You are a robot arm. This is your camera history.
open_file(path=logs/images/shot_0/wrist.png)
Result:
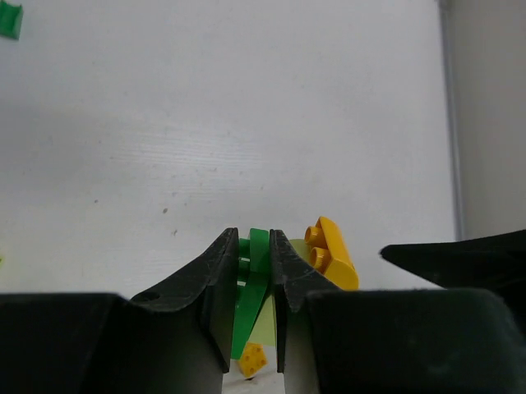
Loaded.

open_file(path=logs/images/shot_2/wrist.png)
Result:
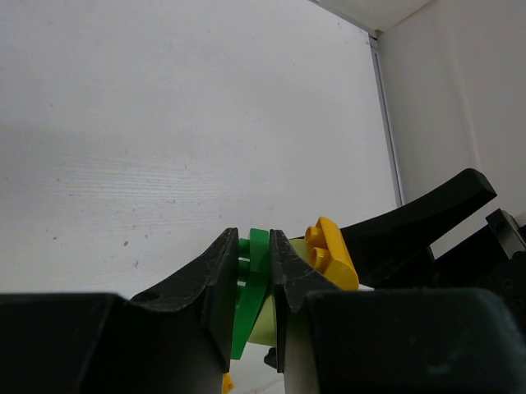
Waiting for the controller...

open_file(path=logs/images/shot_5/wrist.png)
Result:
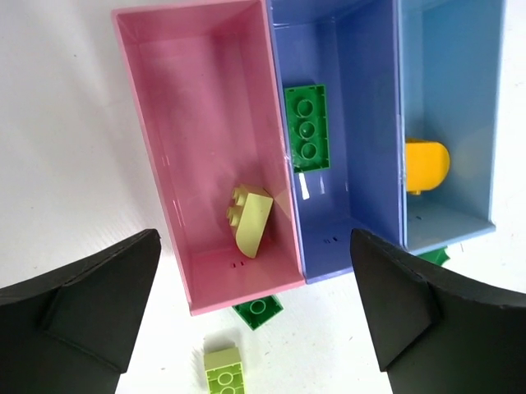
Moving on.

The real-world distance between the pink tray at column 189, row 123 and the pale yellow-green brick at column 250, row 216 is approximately 8.0cm.
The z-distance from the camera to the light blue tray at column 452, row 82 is 23.6cm.
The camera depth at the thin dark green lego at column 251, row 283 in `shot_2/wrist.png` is 12.8cm.
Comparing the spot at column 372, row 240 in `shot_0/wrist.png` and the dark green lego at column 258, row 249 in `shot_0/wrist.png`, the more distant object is the spot at column 372, row 240 in `shot_0/wrist.png`.
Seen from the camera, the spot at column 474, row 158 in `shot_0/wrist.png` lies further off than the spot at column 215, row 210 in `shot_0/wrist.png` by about 29.7cm.
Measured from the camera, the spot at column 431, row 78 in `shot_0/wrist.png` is 64.8cm away.
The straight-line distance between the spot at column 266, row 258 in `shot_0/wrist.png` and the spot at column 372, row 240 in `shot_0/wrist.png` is 42.9cm.
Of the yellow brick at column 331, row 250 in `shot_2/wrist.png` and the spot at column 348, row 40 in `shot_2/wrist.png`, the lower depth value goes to the yellow brick at column 331, row 250 in `shot_2/wrist.png`.
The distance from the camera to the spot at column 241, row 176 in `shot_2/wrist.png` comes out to 48.4cm.
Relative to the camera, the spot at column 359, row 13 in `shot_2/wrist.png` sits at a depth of 76.9cm.
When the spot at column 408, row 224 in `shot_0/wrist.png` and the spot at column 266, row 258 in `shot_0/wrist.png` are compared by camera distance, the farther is the spot at column 408, row 224 in `shot_0/wrist.png`.
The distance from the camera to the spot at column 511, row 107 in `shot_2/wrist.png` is 61.7cm.
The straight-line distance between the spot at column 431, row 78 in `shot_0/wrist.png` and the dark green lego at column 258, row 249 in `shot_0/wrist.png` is 67.4cm.
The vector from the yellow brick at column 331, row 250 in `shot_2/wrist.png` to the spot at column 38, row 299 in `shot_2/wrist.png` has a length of 12.1cm.
